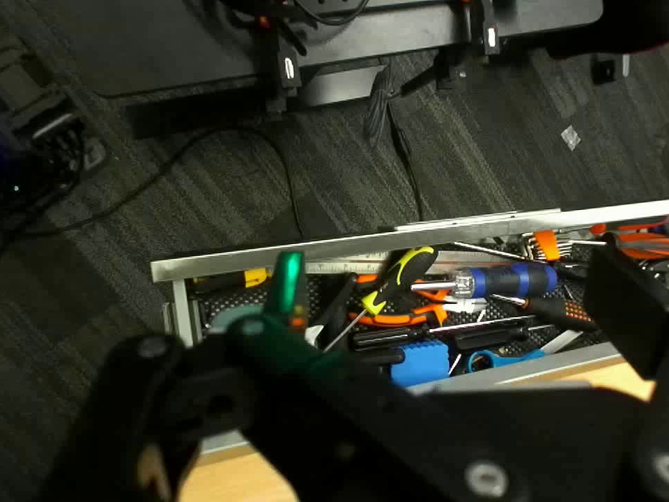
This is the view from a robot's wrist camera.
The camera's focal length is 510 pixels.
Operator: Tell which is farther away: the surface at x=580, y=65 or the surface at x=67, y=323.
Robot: The surface at x=580, y=65
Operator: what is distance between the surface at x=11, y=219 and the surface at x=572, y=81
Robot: 1.50 m
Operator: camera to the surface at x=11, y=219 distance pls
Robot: 1.19 m
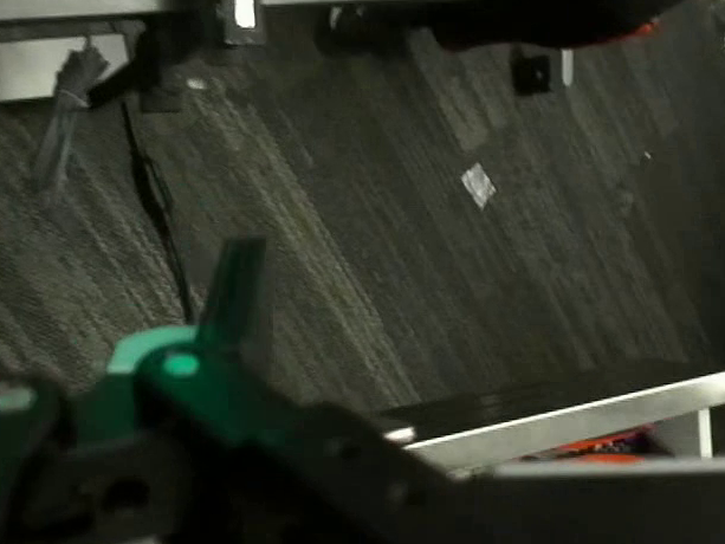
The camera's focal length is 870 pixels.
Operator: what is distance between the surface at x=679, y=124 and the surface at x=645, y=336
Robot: 0.43 m
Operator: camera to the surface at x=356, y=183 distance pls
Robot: 1.33 m
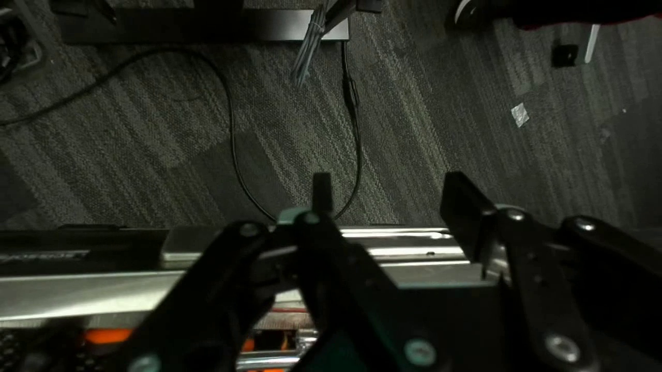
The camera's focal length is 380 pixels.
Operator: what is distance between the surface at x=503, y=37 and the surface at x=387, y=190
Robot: 0.58 m
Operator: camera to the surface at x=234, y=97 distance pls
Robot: 0.96 m
